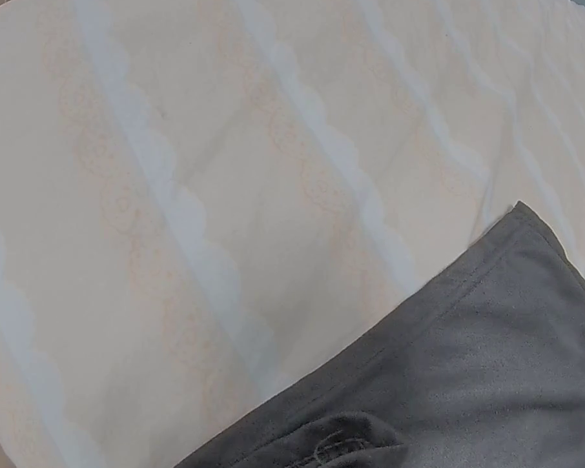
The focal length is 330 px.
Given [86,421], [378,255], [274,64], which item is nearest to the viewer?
[86,421]

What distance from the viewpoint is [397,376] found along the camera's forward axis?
12.5 cm

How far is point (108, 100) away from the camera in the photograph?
14.6 centimetres

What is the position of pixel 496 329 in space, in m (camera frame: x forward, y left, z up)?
(0.142, -0.101, -0.043)

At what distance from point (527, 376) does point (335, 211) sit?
0.128 m

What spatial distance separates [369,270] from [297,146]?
0.066 m

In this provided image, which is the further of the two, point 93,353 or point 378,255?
point 378,255

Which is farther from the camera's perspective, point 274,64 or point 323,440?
point 274,64

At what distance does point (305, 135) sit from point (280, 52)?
54 millimetres

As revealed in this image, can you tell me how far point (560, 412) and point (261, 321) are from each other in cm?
17.0

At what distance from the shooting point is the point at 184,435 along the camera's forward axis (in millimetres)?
106

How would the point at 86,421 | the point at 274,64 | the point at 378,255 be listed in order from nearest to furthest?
the point at 86,421 < the point at 378,255 < the point at 274,64

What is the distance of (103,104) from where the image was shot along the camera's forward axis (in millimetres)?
145

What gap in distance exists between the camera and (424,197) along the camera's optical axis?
6.65 inches

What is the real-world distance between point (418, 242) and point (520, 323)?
7.1cm

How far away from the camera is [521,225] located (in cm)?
17.5

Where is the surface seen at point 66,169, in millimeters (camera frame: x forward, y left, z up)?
(132, 93, 31)

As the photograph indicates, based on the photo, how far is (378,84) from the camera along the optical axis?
0.190 m

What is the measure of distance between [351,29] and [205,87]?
102 mm

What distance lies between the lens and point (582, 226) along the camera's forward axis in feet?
0.666

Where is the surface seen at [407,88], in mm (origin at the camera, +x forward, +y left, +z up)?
(196, -65, 91)

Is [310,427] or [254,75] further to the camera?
[254,75]

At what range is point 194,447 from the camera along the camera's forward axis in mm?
105
